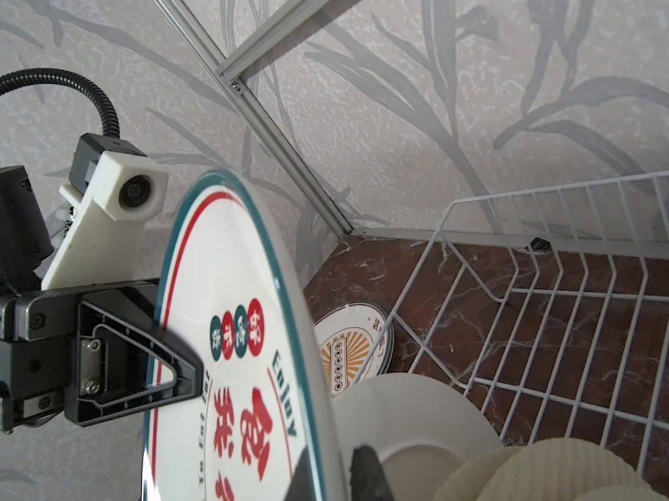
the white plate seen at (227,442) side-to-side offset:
4cm left.
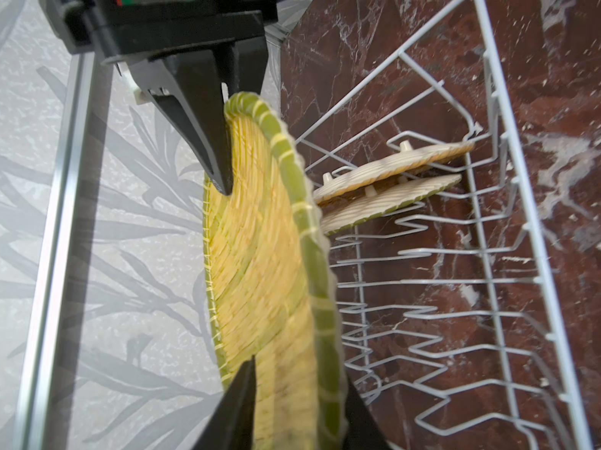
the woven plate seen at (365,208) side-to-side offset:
6cm right.
